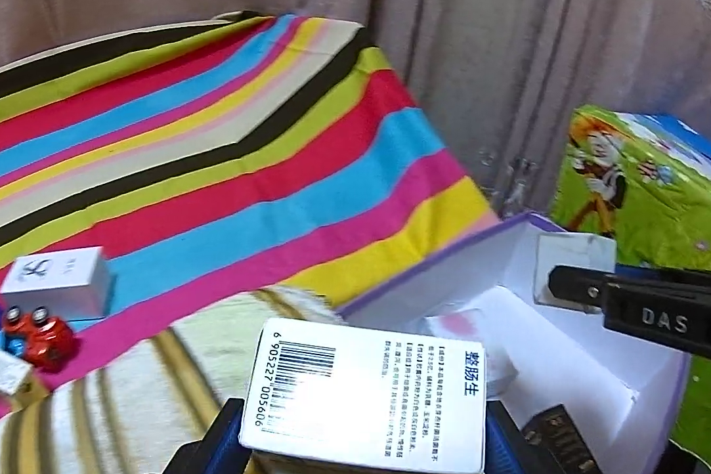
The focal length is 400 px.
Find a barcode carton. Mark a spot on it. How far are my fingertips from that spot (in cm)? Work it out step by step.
Where the fingertips would meet: pixel (362, 398), depth ≈ 13.1 cm
Barcode carton: pixel (335, 393), depth ≈ 10.3 cm
Ahead = object depth - fingertip depth = 10.3 - 13.1 = -2.8 cm
Right of the fingertips ≈ -0.7 cm
Down from the fingertips ≈ -0.9 cm
Straight-line distance = sqrt(ahead^2 + right^2 + down^2) = sqrt((-2.8)^2 + (-0.7)^2 + (-0.9)^2) = 3.0 cm
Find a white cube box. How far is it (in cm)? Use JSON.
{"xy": [68, 283], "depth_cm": 21.9}
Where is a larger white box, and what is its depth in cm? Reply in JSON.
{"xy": [619, 384], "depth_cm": 39.7}
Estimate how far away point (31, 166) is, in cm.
39.5
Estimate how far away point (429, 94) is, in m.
0.81
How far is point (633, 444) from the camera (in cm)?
28.4
